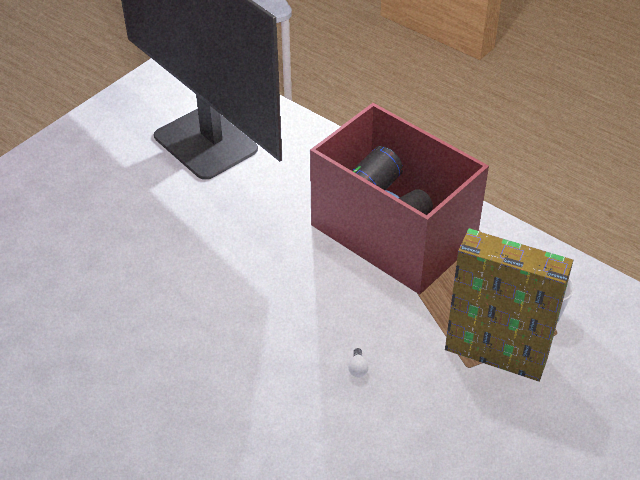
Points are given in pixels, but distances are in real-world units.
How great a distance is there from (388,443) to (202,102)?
925 millimetres

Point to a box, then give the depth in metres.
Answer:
(506, 303), 1.794 metres

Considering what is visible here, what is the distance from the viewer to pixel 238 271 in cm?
210.7

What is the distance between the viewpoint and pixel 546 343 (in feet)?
5.98

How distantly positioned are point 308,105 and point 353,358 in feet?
6.68

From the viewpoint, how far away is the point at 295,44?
407.2 cm

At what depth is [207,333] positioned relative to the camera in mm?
1995

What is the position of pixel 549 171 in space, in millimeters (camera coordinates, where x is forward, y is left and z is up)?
(3546, -809, 241)

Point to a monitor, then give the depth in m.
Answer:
(219, 74), 2.146 m

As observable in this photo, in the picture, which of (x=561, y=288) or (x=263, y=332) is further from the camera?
(x=263, y=332)

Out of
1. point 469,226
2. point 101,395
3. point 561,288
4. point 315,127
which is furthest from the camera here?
point 315,127

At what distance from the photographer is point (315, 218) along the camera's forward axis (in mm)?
2168

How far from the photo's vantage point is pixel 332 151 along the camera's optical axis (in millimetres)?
2093

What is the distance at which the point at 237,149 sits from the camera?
7.727ft

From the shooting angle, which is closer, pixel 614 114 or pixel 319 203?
pixel 319 203

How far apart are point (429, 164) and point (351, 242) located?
232 mm

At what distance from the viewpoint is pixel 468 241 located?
5.795ft

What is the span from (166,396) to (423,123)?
2.09 meters

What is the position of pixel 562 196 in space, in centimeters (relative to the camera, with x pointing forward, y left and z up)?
(345.9, -83.4, 15.0)
